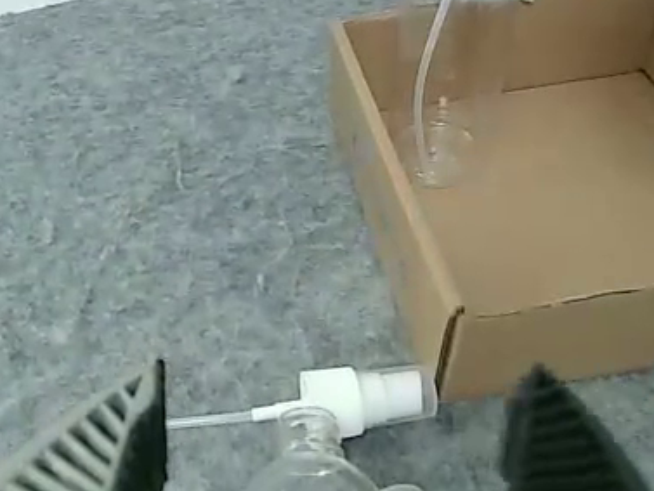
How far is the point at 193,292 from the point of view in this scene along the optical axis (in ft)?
1.06

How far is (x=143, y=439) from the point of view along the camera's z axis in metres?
0.11

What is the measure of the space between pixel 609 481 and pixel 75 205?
29.4 centimetres

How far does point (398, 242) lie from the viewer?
0.30 meters

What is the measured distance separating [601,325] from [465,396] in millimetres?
51

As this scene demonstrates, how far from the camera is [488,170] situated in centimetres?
37.3

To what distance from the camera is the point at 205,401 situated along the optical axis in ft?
0.95

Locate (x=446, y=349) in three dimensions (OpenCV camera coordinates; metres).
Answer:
(0.039, 0.034, 0.266)

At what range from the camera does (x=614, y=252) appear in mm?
346

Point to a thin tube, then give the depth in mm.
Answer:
[214,420], 284 mm

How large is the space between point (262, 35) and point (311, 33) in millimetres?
27

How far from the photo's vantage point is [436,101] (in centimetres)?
34.3

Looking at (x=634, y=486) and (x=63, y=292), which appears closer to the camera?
(x=634, y=486)

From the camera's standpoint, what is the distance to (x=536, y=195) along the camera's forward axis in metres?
0.36

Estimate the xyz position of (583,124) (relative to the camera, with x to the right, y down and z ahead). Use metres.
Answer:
(0.121, -0.058, 0.393)

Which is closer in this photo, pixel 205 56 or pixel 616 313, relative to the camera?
pixel 616 313

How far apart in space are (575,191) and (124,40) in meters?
0.25

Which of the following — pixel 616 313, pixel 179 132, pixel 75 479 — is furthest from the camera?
pixel 179 132
